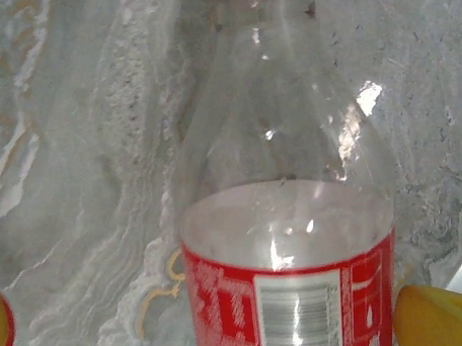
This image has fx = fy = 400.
In a NumPy image array indexed as img[row, col] with row 0 at the top, is the row index of the bottle at (278, 198) smaller than that of the red-and-white label at (293, 334)?
Yes
With y pointing up, when moving the mouse from the red-and-white label at (293, 334) to the bottle at (278, 198), is the vertical offset positive or negative?
Positive
